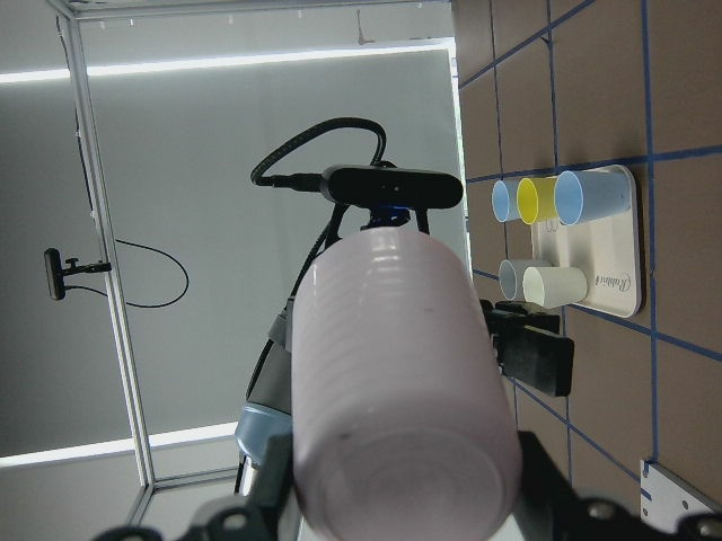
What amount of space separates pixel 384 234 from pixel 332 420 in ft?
0.268

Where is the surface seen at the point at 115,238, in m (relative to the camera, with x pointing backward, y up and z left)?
(-1.415, 0.087, 0.668)

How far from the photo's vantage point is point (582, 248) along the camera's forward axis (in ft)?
2.865

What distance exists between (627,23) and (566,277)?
382mm

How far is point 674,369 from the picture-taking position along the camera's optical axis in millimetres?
694

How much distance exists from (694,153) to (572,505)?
0.635 metres

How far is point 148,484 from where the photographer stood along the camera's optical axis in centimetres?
143.5

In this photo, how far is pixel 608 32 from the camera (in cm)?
73.5

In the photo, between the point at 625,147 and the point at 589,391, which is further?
the point at 589,391

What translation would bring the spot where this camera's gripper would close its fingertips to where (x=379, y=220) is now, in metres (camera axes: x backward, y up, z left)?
(-0.165, 0.089, 0.002)

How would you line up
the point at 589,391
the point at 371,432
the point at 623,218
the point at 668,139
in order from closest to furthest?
the point at 371,432
the point at 668,139
the point at 623,218
the point at 589,391

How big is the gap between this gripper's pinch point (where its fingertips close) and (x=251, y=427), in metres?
0.291

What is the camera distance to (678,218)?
652mm

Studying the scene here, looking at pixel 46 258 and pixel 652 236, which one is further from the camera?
pixel 46 258

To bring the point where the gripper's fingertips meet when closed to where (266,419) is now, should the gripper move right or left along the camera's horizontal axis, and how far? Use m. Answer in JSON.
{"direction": "left", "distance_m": 0.088}

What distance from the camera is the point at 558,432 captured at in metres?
1.043

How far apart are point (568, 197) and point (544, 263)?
0.770ft

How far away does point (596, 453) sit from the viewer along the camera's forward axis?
2.998 ft

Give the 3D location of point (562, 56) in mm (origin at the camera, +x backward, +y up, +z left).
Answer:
(-859, 351, -326)

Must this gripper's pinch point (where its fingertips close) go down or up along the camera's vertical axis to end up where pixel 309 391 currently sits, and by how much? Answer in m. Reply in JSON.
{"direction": "up", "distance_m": 0.024}

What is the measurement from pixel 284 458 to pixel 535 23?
38.78 inches

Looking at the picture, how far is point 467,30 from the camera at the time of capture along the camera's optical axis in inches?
48.78

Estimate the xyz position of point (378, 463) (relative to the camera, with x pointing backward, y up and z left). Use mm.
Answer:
(-128, -47, -4)

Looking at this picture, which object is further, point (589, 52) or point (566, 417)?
point (566, 417)

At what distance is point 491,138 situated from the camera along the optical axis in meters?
1.186

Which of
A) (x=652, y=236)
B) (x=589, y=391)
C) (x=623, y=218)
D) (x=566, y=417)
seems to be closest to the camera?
(x=652, y=236)

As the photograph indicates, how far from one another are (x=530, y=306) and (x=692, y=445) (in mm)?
538
